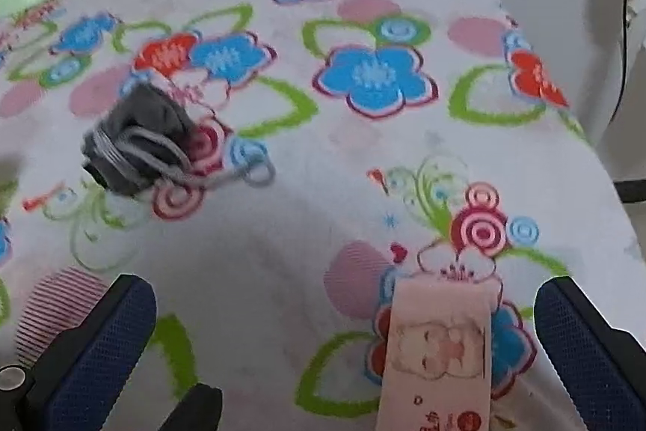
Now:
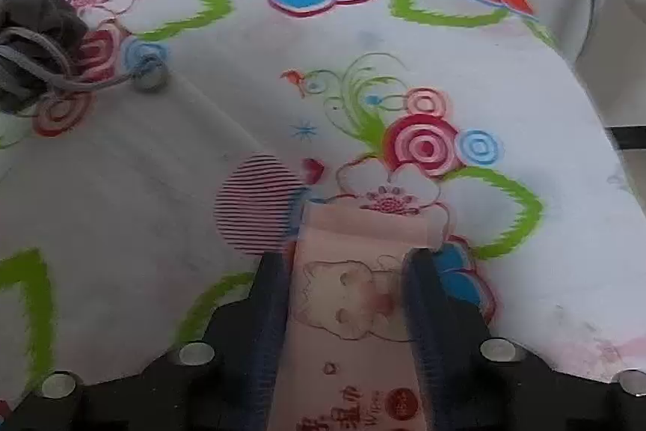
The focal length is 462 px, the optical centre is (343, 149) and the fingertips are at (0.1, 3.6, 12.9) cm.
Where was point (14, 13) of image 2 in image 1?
[140, 117]
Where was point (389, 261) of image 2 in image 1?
[459, 320]
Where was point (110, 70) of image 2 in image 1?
[218, 164]
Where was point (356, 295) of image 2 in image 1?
[435, 346]
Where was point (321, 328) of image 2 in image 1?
[411, 371]
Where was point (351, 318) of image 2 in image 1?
[432, 363]
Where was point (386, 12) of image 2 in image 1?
[446, 113]
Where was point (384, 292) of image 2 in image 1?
[457, 343]
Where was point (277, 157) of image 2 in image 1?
[369, 242]
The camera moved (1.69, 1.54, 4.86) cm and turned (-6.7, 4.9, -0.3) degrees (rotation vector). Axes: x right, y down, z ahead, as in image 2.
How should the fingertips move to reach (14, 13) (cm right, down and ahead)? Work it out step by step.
In image 1: (140, 117)
Lens distortion: too large to triangulate
Depth ≈ 14.7 cm
Right of the camera ≈ -13.4 cm
Down from the camera ≈ -5.5 cm
Offset = (right, down, depth) − fingertips = (-13.4, -5.5, 14.7) − (0.1, 3.6, 12.9) = (-13.5, -9.1, 1.8) cm
Is that point where the fingertips would close? no
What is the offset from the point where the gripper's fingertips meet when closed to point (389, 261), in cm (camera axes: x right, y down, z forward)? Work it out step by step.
In image 1: (459, 320)
Lens distortion: too large to triangulate
Depth ≈ 12.6 cm
Right of the camera = (x − centre x) × depth / focal length = (389 − 343) × 12.6 / 462 = 1.3 cm
Down from the camera = (y − centre y) × depth / focal length = (261 − 149) × 12.6 / 462 = 3.1 cm
Offset = (right, down, depth) − fingertips = (1.3, 3.1, 12.6) − (0.1, 3.6, 12.9) = (1.2, -0.5, -0.3) cm
Is that point where the fingertips would close? yes
